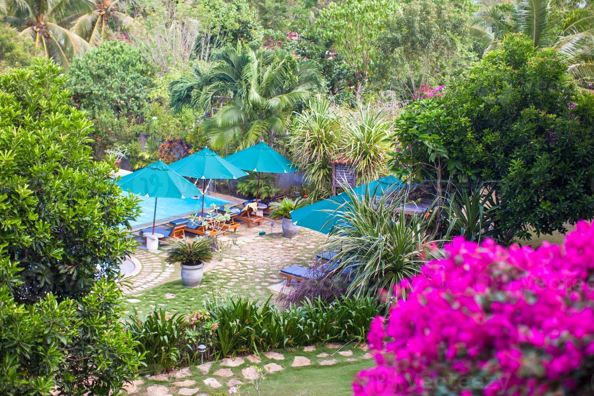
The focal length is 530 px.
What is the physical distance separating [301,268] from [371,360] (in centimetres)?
422

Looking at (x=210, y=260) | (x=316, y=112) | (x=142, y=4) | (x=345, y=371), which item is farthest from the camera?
(x=142, y=4)

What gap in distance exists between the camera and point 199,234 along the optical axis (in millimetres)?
14489

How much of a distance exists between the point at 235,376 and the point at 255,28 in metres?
23.1

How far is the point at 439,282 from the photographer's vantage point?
2.20m

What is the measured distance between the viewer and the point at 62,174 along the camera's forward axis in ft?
15.9

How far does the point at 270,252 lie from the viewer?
13911mm

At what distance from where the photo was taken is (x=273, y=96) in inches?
743

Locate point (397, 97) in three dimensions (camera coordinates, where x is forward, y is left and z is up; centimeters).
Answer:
(2219, -415, 418)

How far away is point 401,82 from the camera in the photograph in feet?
73.9

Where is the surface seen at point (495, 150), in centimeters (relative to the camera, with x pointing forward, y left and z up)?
(952, -352, 84)

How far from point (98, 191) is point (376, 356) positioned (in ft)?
12.4

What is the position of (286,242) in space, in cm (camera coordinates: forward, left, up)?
(1492, 28, -125)

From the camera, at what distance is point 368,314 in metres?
8.39

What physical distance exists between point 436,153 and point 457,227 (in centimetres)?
144

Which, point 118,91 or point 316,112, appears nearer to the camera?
point 316,112

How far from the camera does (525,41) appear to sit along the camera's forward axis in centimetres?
965

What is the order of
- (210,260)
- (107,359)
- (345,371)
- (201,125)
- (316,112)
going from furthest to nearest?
(201,125), (316,112), (210,260), (345,371), (107,359)

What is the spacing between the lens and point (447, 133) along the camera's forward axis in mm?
9840

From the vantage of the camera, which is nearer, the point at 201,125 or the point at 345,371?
the point at 345,371

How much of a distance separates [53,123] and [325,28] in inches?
784

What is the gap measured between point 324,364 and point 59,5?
1180 inches

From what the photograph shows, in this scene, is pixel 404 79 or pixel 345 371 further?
pixel 404 79
